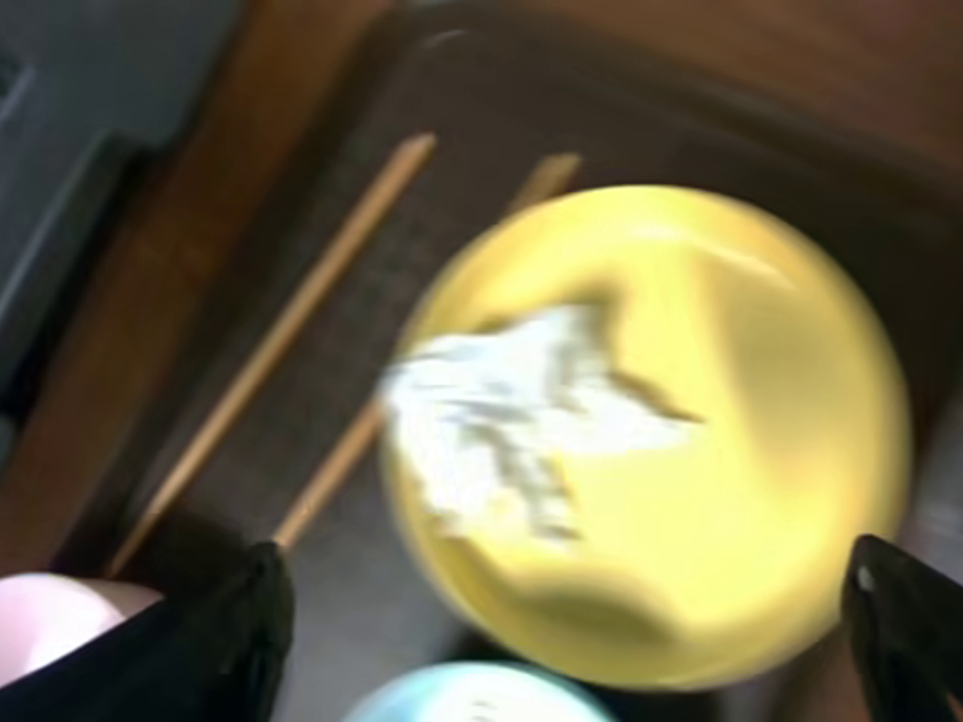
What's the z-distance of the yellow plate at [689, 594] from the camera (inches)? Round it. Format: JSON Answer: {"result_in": 10}
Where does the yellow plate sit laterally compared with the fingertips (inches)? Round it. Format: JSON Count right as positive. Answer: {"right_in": 2}
